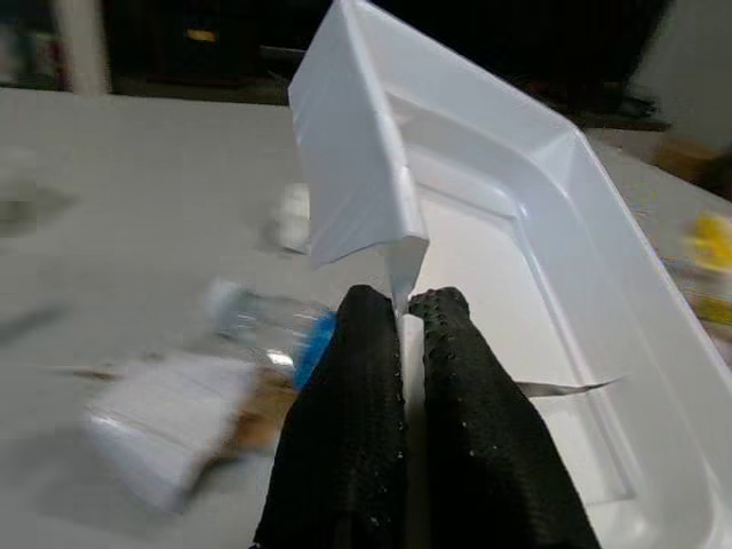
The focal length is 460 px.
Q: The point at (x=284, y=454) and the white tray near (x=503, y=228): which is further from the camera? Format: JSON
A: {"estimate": "white tray near (x=503, y=228)"}
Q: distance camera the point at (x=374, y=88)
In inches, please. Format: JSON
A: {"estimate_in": 4.2}
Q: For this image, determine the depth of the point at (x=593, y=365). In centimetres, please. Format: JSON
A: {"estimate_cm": 17.1}
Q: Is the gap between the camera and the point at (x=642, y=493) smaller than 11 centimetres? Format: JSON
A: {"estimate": false}
